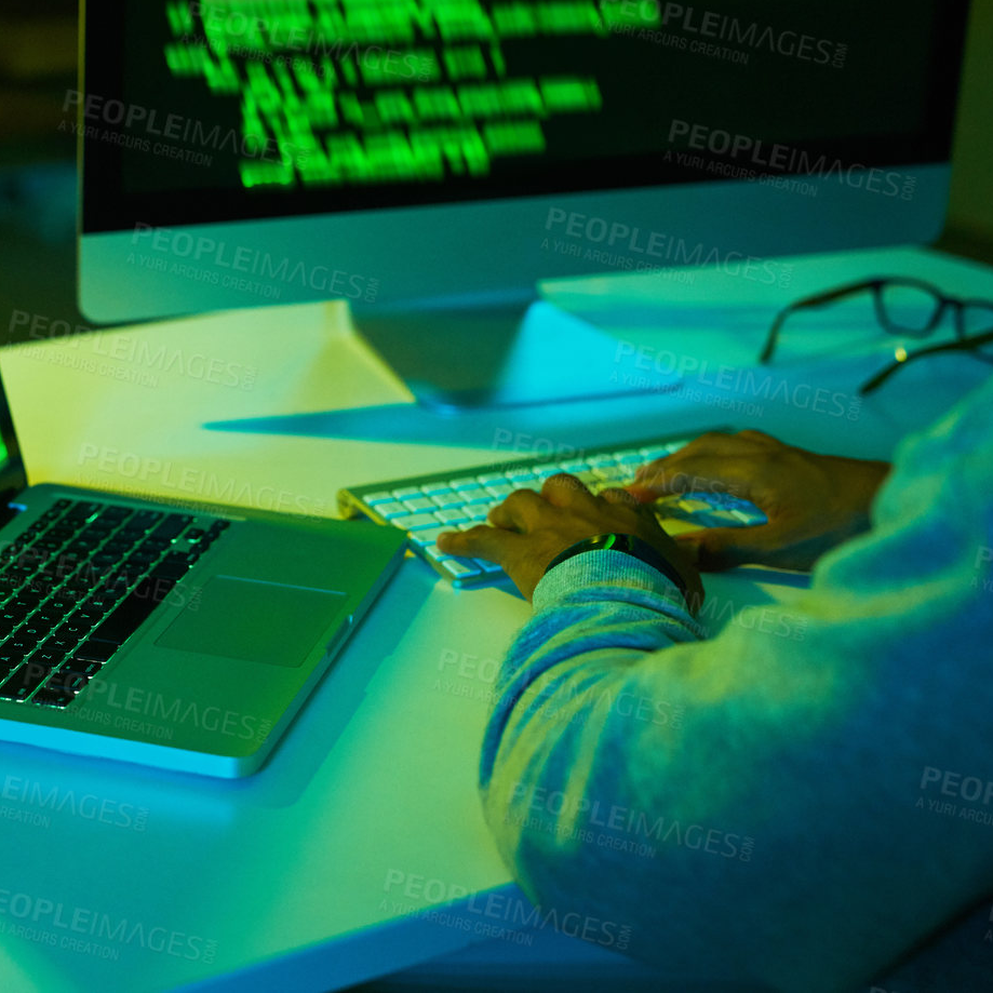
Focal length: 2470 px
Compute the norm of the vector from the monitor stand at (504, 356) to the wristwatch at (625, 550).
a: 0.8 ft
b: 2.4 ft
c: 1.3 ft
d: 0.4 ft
c

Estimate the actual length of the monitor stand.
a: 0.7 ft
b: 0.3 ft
a

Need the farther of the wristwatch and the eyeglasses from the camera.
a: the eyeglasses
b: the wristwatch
a

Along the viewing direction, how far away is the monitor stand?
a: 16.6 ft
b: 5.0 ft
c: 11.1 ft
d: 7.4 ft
b

